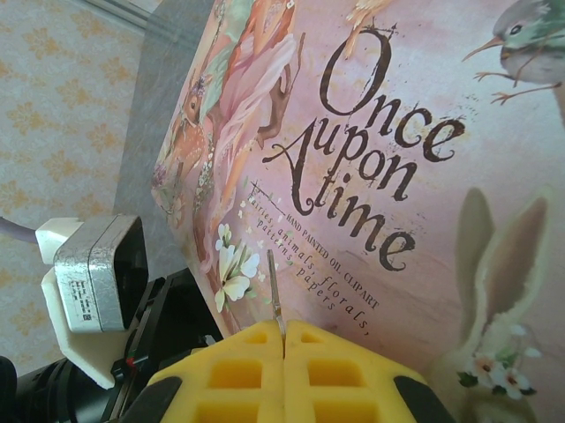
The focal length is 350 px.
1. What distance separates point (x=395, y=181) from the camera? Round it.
approx. 0.09m
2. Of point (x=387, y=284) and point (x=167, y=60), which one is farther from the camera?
point (x=167, y=60)
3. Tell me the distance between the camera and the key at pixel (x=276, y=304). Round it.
approx. 0.11m
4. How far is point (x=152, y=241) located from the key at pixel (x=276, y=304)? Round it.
approx. 0.39m
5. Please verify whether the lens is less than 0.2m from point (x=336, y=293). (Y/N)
Y
